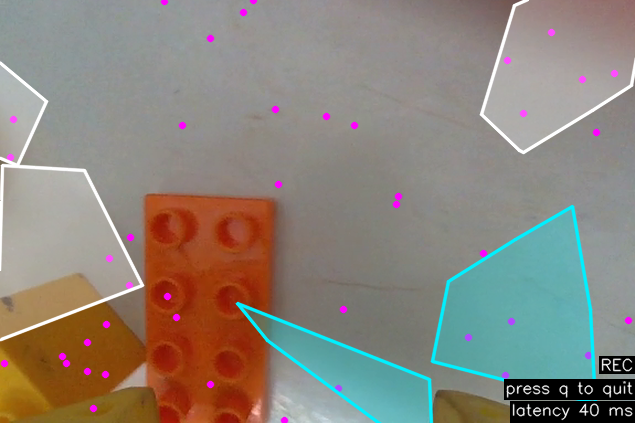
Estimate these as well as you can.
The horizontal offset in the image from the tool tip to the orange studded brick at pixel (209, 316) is 2.1 cm left.
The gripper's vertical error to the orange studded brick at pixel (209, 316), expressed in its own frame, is 1.0 cm up.
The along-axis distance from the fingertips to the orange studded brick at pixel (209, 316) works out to 2.0 cm.
